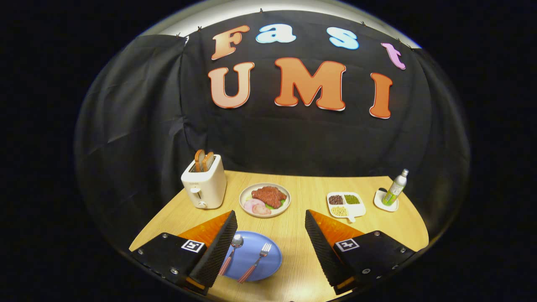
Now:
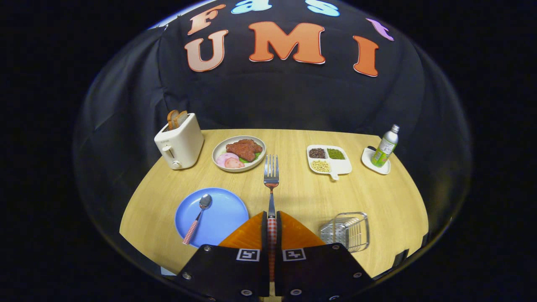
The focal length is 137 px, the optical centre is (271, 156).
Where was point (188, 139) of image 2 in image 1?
[217, 183]
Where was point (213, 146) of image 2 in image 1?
[239, 191]
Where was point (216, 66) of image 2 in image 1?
[240, 105]
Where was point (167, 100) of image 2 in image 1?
[187, 131]
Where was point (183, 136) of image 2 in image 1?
[212, 180]
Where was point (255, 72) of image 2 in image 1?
[279, 117]
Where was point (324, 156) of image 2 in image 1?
[342, 202]
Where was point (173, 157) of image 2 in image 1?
[200, 198]
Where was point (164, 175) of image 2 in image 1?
[187, 211]
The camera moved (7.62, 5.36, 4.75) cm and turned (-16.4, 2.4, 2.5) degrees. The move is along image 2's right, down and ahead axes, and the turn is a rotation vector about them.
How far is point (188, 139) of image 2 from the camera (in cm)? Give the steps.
Match in image 1: (217, 183)
Lens distortion: too large to triangulate
Depth ~ 41.6 cm
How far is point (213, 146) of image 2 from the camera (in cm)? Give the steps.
Match in image 1: (239, 191)
Lens distortion: too large to triangulate
Depth ~ 56.6 cm
